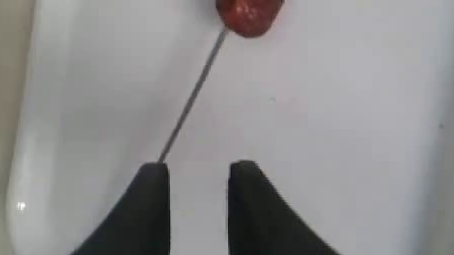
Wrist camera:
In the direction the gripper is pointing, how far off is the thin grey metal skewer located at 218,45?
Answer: About 0.073 m
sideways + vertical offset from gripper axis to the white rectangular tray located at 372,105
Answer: Right by 0.056 m, up by 0.005 m
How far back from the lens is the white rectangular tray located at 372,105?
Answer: About 0.158 m
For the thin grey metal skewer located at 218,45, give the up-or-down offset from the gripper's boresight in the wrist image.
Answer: Up by 0.015 m
